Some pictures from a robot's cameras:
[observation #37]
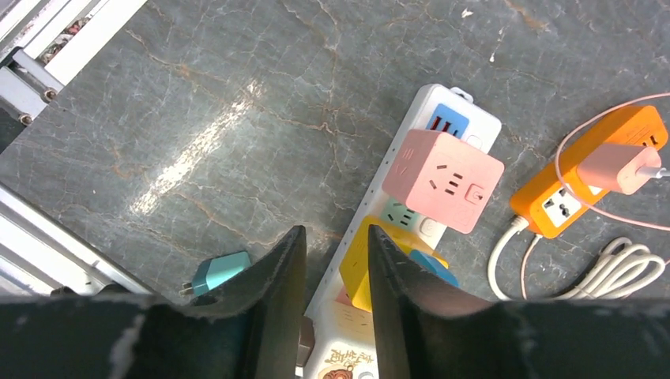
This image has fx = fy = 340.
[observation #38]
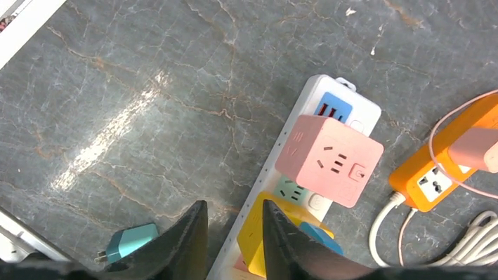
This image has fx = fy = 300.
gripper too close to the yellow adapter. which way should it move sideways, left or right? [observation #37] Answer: left
